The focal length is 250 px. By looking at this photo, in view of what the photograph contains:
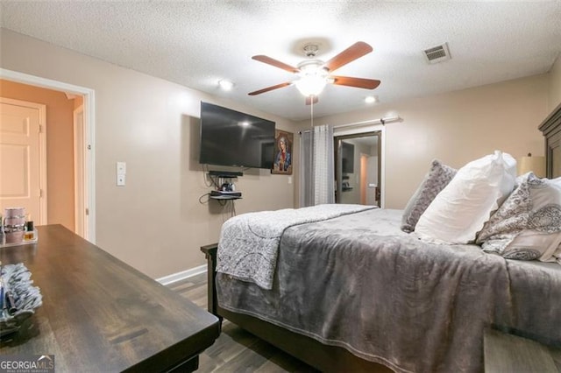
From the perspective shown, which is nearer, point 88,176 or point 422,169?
point 88,176

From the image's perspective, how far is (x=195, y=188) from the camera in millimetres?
3346

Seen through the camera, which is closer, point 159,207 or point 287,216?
point 287,216

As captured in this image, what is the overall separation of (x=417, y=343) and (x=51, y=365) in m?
1.30

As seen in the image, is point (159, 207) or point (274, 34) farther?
point (159, 207)

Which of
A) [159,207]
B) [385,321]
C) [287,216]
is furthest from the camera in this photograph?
[159,207]

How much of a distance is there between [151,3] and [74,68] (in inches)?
48.4

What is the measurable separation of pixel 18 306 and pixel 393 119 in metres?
4.09

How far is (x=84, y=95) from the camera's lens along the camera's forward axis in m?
2.43

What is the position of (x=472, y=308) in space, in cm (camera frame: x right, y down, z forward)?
(78, 50, 102)

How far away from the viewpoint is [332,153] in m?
4.38

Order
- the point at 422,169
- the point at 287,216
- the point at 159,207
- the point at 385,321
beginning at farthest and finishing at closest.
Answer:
the point at 422,169 → the point at 159,207 → the point at 287,216 → the point at 385,321

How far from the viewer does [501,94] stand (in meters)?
2.97

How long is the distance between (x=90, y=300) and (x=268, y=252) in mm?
1072

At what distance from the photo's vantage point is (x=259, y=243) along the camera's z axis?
1.70 meters

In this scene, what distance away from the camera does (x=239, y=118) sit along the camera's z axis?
11.7ft

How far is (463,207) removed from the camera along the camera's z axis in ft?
4.09

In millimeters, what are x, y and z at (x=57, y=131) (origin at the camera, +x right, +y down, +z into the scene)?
(-2926, -719, 3303)

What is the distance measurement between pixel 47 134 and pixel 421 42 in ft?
14.2

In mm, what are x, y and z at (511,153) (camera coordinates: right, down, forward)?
(2716, -387, 2961)

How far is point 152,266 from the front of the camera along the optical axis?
2.92 meters

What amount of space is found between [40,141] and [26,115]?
336 millimetres

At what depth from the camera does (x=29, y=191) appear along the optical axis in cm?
306
